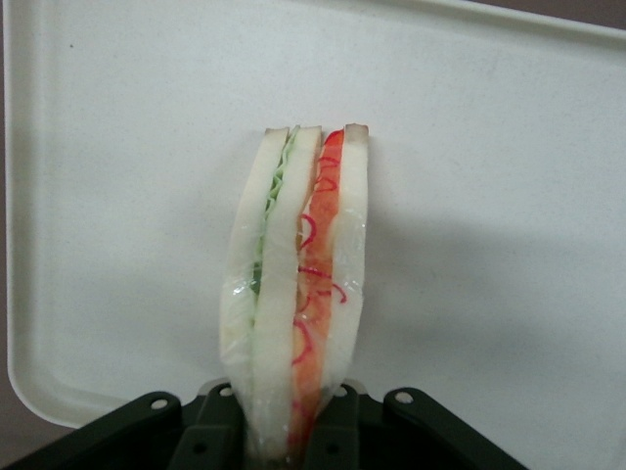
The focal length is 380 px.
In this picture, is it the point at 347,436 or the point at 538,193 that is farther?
the point at 538,193

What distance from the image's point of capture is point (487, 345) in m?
0.209

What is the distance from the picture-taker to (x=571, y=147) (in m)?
0.182

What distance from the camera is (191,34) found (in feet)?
0.603

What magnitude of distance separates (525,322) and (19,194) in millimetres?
286

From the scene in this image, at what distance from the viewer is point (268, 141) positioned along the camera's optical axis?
0.163 m

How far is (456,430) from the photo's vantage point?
9.8 centimetres

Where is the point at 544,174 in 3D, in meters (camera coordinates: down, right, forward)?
(-0.032, 0.113, 0.186)

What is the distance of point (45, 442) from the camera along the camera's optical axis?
0.251 meters

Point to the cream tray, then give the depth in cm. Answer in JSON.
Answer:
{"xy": [489, 196], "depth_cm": 19.0}

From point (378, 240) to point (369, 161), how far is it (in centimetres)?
4.1

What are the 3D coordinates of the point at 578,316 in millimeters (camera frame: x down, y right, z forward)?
(41, 140, 201)

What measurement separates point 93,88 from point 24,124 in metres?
0.043

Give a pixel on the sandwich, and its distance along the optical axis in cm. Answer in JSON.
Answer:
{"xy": [298, 285], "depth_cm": 11.3}

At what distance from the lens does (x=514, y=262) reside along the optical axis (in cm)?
19.7

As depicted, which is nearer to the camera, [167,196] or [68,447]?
[68,447]

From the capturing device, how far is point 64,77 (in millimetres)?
193

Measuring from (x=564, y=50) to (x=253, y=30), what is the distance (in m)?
0.145

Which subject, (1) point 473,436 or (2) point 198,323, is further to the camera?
(2) point 198,323
